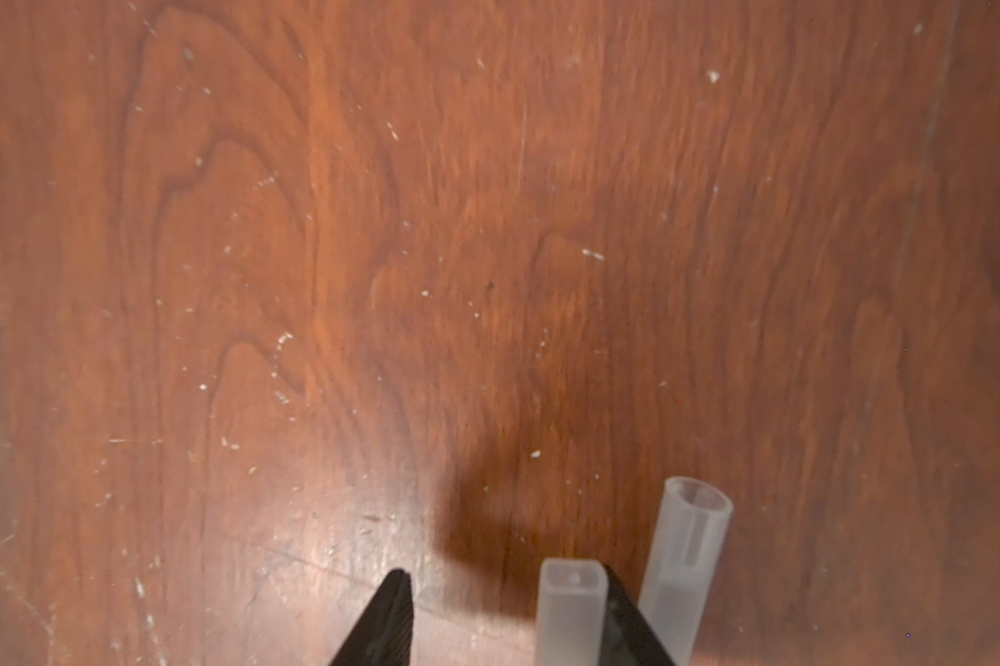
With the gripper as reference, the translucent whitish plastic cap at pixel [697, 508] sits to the right.
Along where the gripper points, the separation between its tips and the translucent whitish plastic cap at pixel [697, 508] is 7 millimetres.
